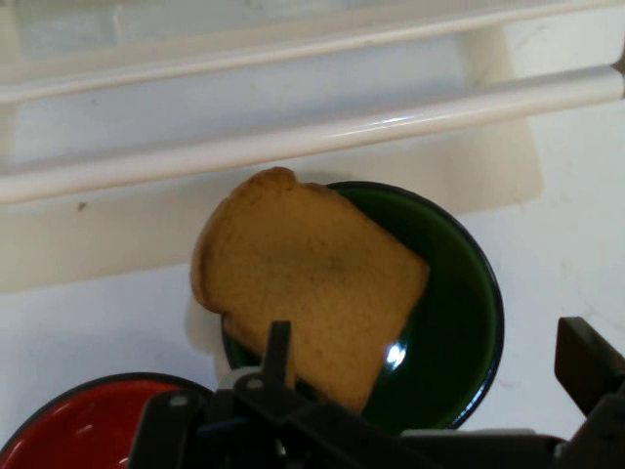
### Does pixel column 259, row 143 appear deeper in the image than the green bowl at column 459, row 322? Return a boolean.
False

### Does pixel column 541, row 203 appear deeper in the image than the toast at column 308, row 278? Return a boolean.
True

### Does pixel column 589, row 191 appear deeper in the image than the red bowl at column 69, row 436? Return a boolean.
True

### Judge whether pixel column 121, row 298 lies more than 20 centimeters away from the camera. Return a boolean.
True

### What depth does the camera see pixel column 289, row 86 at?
43.8 centimeters.

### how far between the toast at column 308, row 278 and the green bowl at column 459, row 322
9.0 centimeters.

